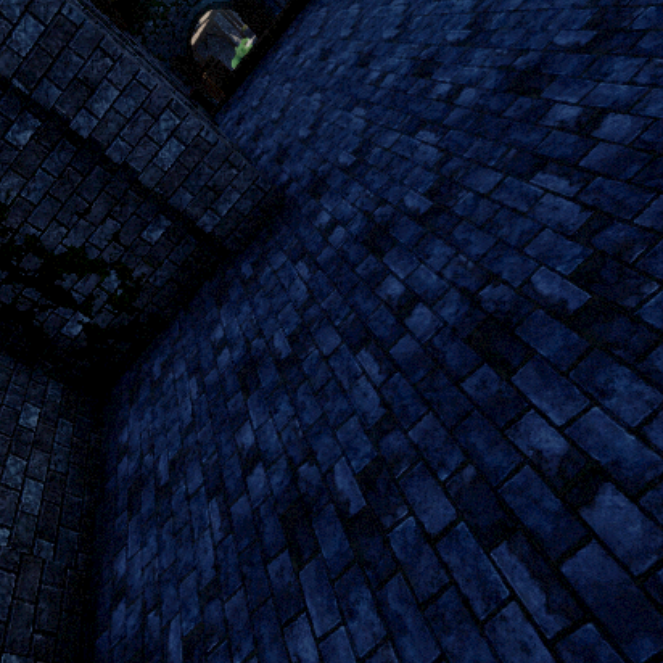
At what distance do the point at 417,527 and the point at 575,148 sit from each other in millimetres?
2283

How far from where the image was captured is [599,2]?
11.9ft

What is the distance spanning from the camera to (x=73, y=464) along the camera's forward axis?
4987mm

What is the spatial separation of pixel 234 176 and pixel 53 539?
372 centimetres

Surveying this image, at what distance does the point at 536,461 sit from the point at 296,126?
552cm

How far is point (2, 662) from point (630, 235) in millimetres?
4379

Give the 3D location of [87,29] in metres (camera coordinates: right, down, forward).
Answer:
(-2.10, -2.59, 4.12)

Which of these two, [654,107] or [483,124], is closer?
[654,107]

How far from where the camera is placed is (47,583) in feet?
12.8

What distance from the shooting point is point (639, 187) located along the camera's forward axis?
8.67 feet

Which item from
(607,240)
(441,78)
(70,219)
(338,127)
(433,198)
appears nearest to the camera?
(607,240)

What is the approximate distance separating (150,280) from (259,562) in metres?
3.70

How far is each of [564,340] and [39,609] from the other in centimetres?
397

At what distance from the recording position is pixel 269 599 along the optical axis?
2852 mm

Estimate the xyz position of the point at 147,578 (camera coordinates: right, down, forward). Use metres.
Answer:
(-1.34, 1.76, 3.69)

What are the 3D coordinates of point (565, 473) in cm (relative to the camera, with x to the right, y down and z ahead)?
(92, 56, 218)

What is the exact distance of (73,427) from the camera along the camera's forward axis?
17.6 ft

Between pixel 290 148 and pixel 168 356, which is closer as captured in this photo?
pixel 168 356

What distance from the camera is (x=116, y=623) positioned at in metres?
3.66

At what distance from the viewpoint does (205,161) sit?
5.00 metres

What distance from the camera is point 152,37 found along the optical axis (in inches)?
757

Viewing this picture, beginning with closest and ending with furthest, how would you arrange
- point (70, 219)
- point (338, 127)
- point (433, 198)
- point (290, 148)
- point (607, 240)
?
1. point (607, 240)
2. point (433, 198)
3. point (70, 219)
4. point (338, 127)
5. point (290, 148)
